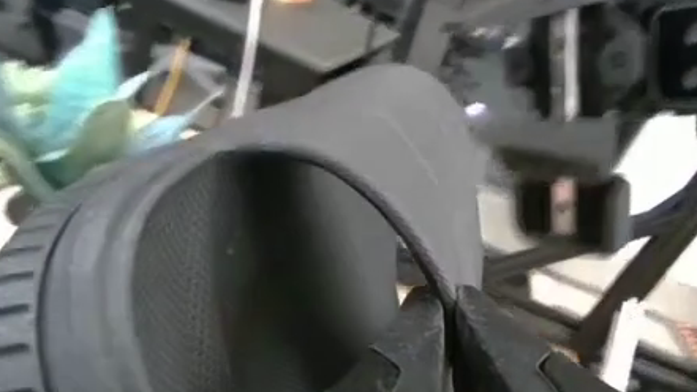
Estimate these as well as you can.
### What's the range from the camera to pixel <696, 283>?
287.9 centimeters

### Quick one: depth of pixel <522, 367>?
6.6 centimeters

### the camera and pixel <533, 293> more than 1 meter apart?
no

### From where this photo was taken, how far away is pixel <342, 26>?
115.6 centimeters

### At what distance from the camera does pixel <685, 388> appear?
67.6 centimeters

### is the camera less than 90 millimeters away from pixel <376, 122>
no

